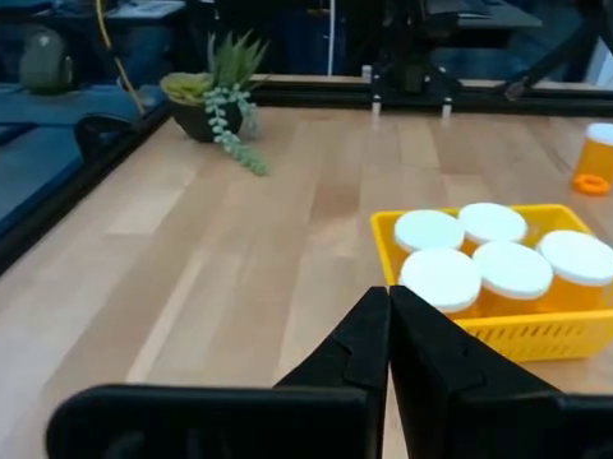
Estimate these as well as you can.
The distance from the camera to the surface at (482, 96) minus the distance to the surface at (351, 290) comes out to 11 in.
The surface at (118, 250) appears at a camera distance of 15 in.
Judging by eye, the surface at (137, 172) is 20 in from the camera.
Comparing how far the surface at (405, 163) and the surface at (376, 126) are from the camera, the farther is the surface at (376, 126).
In camera coordinates, the surface at (359, 160) has a depth of 20 in.
Between the surface at (376, 126) and the surface at (359, 160), the distance is 4 in.
The surface at (118, 250) and the surface at (482, 96) are 21 in apart.
